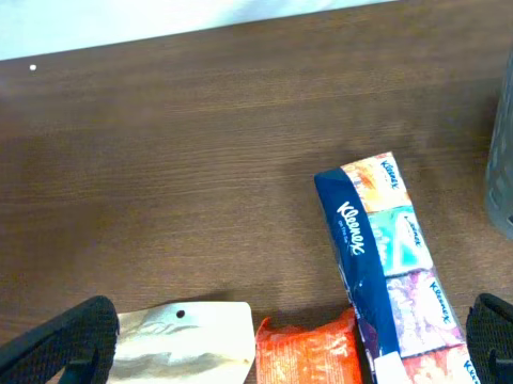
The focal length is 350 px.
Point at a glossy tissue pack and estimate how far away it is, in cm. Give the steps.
Pixel: (409, 326)
Edges: (349, 294), (433, 266)
Size in the image = √((433 - 349)² + (294 - 266)²) = 89 px
Real size ≈ 6.7 cm
Depth = focal length × real size / size in the image = 350 × 6.7 / 89 = 26.3 cm
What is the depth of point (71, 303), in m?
0.346
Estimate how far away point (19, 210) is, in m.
0.401
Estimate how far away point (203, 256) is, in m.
0.348
